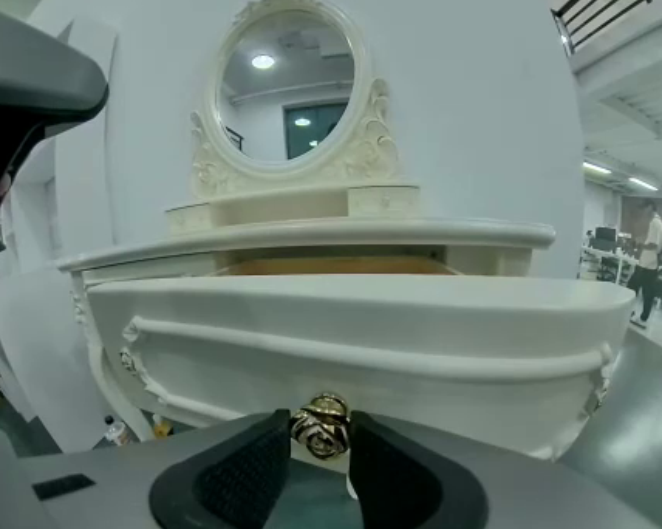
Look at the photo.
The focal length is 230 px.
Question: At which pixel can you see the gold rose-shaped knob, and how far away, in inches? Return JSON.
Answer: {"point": [320, 429], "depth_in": 3.5}

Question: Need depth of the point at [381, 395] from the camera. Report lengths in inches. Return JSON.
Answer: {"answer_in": 3.8}

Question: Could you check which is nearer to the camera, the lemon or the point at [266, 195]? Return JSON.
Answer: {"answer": null}

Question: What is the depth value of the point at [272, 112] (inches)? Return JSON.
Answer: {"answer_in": 27.4}

